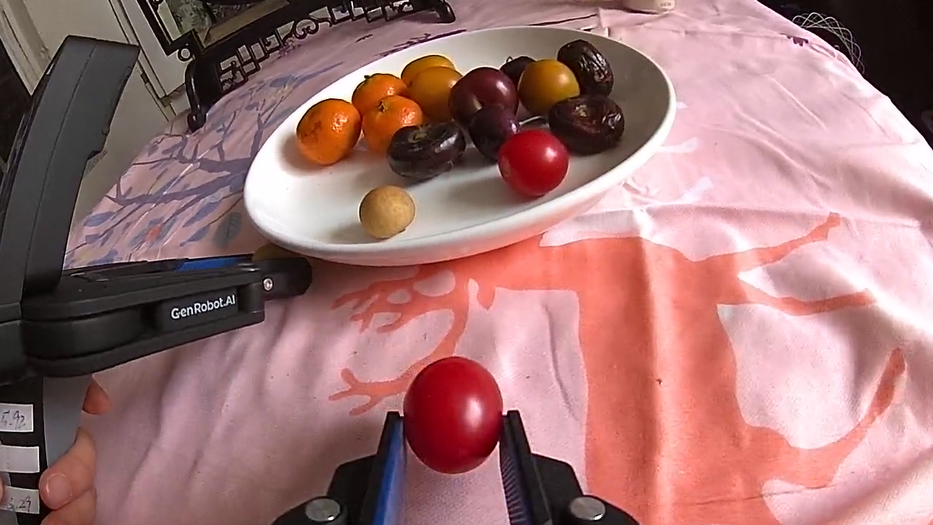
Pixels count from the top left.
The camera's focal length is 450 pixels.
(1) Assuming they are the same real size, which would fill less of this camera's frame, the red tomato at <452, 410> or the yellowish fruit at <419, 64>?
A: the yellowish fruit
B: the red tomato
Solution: A: the yellowish fruit
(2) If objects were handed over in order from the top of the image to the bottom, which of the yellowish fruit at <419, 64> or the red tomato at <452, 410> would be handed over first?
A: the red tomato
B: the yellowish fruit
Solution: B: the yellowish fruit
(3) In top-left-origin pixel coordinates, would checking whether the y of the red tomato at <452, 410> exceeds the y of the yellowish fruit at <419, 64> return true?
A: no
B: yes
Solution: B: yes
